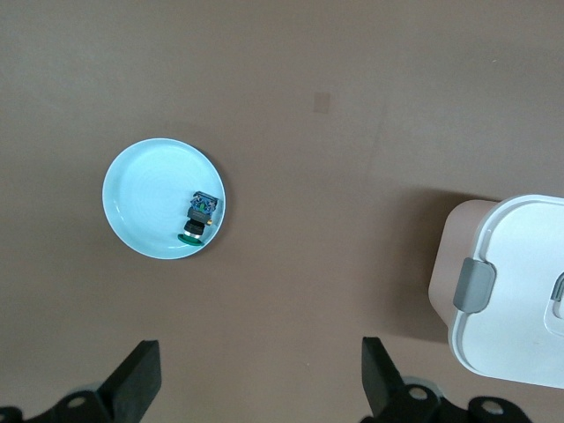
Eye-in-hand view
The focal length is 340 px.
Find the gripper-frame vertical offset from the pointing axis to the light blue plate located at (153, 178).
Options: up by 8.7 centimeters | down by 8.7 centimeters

up by 8.7 centimeters

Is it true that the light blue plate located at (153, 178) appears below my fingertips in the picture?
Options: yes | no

no

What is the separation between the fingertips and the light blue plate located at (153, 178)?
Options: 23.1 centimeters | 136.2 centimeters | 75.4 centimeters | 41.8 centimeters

41.8 centimeters

